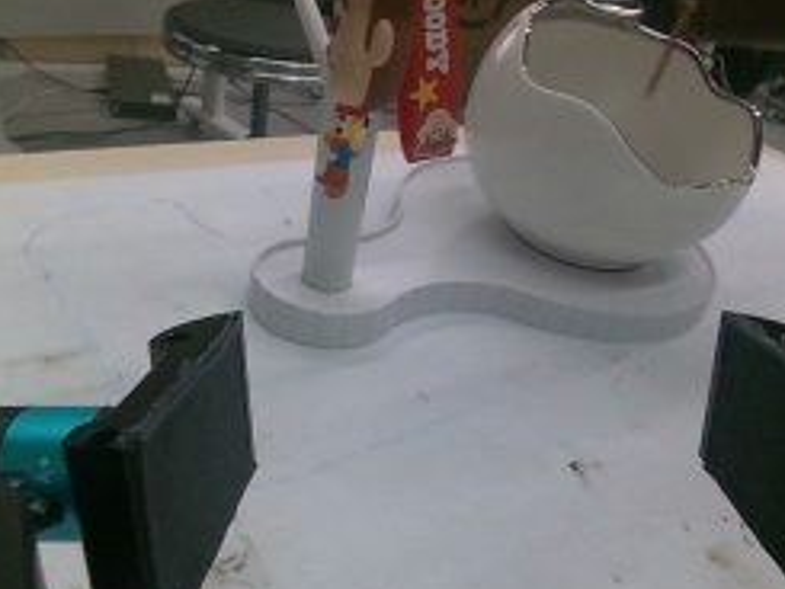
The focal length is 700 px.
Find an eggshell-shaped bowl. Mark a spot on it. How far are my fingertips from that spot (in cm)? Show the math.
Where the fingertips would meet: at (476, 398), depth: about 11.4 cm
Eggshell-shaped bowl: at (613, 139), depth: about 26.8 cm
Forward = object depth - fingertip depth = 26.8 - 11.4 = 15.4 cm
Right of the fingertips: about 6.6 cm
Down from the fingertips: about -9.0 cm
Straight-line distance = sqrt(forward^2 + right^2 + down^2) = sqrt(15.4^2 + 6.6^2 + (-9.0)^2) = 19.0 cm
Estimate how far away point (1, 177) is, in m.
0.312
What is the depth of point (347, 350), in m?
0.260
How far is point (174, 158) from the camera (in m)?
0.368
